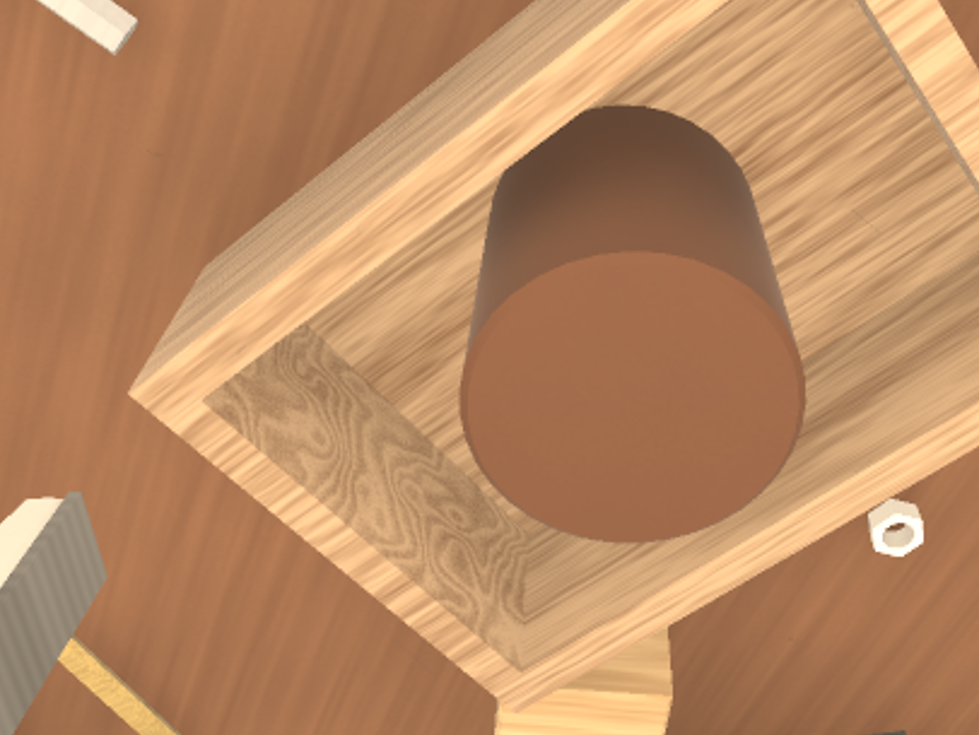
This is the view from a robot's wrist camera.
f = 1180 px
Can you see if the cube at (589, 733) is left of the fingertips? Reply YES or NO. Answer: YES.
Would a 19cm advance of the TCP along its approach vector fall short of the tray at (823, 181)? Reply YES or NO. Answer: NO.
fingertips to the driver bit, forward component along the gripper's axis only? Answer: 8.4cm.
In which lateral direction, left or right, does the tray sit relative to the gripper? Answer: Right.
